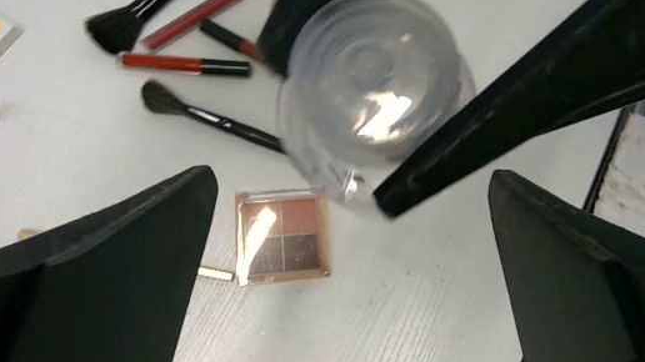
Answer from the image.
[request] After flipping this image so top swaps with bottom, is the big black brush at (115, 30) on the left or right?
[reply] left
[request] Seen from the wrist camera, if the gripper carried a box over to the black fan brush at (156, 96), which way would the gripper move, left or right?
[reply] left
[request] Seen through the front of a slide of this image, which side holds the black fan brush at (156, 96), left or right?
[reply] left
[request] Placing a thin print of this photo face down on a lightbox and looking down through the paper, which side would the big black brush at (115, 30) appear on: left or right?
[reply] right
